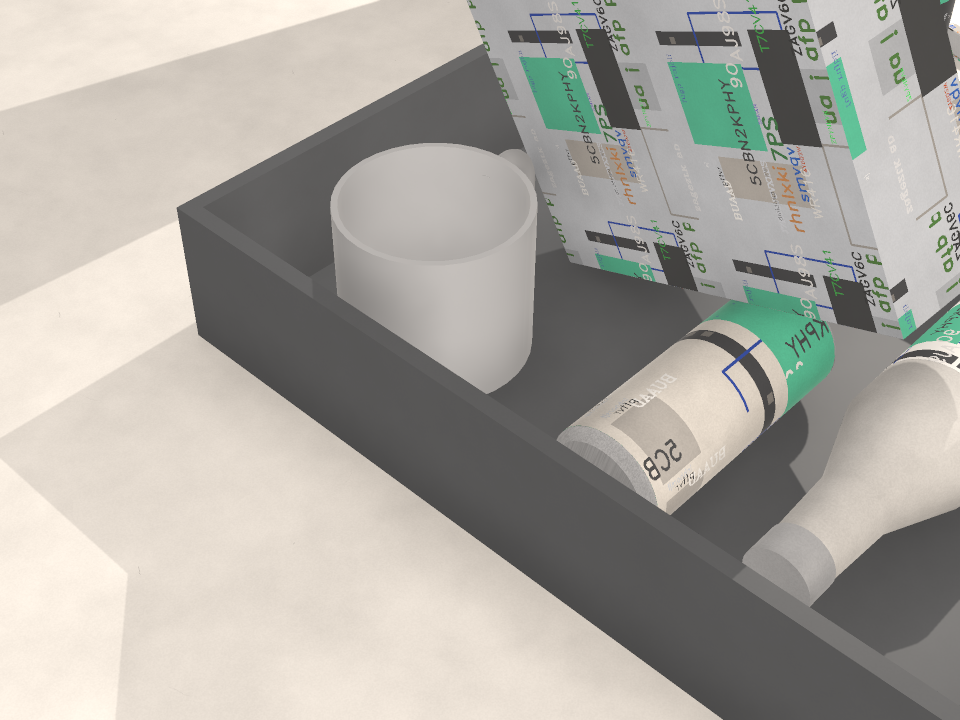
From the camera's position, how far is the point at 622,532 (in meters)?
0.507

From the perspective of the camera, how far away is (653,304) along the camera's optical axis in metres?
0.691

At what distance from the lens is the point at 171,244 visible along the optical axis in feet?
2.393

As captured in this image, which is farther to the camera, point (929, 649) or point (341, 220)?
point (341, 220)

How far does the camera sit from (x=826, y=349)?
0.613m

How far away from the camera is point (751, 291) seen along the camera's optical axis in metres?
0.602

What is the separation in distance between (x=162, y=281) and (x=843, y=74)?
360 mm

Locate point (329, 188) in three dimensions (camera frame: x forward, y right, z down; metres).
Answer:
(0.685, -0.072, -0.083)

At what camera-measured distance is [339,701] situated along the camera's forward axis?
52.7 centimetres

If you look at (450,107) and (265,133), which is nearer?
(450,107)

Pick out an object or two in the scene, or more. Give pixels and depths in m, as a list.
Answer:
- mug (443, 224): 0.679 m

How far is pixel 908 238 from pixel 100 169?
447 mm

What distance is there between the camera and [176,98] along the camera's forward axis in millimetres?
832

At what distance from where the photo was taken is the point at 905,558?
0.575 m

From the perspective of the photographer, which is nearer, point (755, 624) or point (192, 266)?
point (755, 624)

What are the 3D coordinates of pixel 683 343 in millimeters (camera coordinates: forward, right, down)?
(598, 86, -7)

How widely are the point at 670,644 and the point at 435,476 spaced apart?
0.399ft

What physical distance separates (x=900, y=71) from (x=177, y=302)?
36.0 cm
